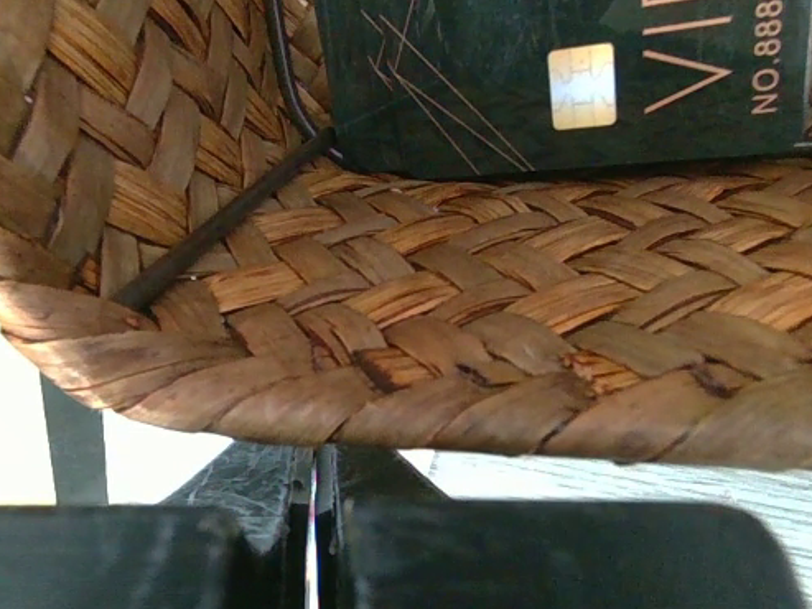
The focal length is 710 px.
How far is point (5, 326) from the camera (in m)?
0.064
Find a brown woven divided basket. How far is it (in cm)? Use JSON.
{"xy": [756, 315], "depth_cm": 6.2}
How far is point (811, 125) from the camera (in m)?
0.103
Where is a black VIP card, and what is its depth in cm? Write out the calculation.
Pixel: (582, 38)
Edges: (325, 44), (809, 44)
Span in the image = 809 - 325 = 484 px
Physical span ≈ 6.6 cm
Depth = focal length · physical span / span in the image = 710 · 6.6 / 484 = 9.7 cm
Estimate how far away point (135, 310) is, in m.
0.073
